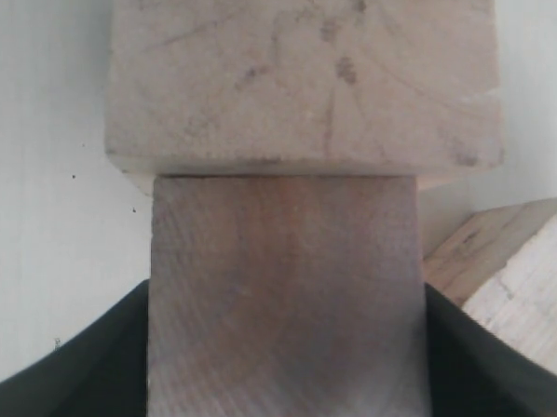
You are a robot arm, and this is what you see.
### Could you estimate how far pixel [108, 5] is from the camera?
Pixel [108, 5] sits about 16.0 cm away.

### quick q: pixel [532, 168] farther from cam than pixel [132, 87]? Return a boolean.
True

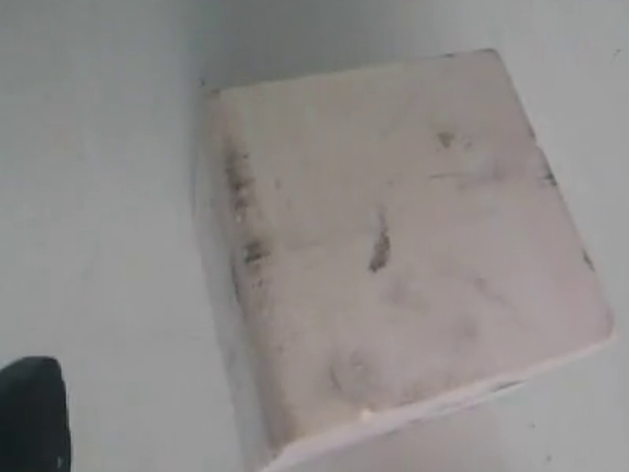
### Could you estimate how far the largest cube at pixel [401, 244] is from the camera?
The largest cube at pixel [401, 244] sits about 16.5 cm away.

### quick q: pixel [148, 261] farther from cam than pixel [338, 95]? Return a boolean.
True

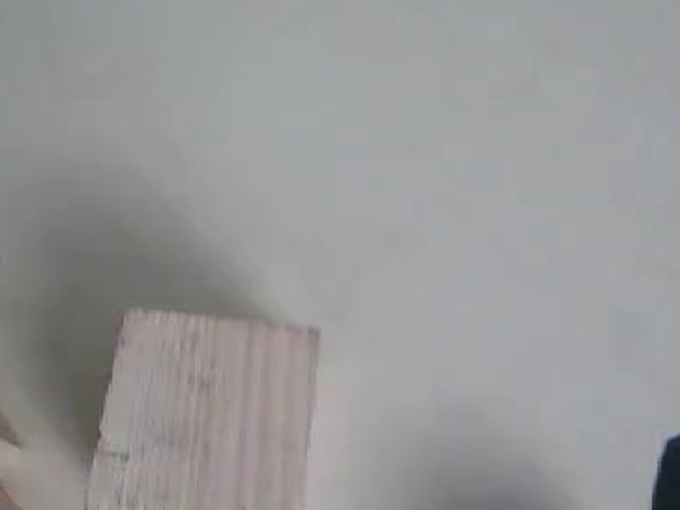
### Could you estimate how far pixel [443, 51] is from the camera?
Pixel [443, 51] sits about 31.4 cm away.

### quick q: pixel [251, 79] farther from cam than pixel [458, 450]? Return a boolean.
True

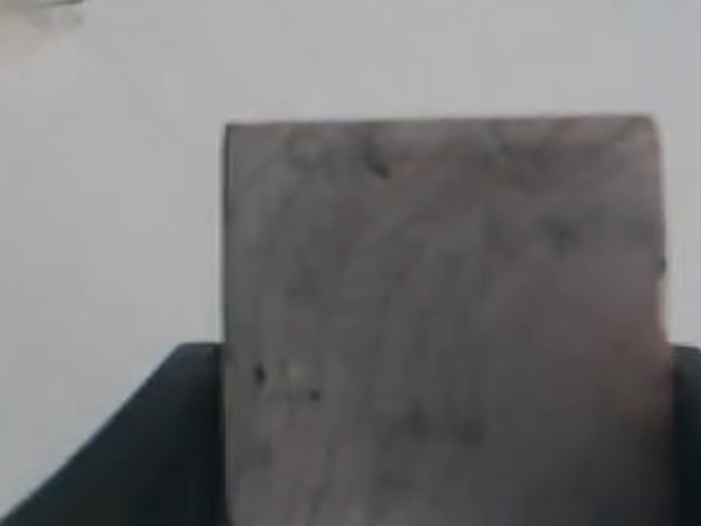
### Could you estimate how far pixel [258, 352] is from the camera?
Pixel [258, 352] sits about 9.9 cm away.

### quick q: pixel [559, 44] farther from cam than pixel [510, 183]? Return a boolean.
True

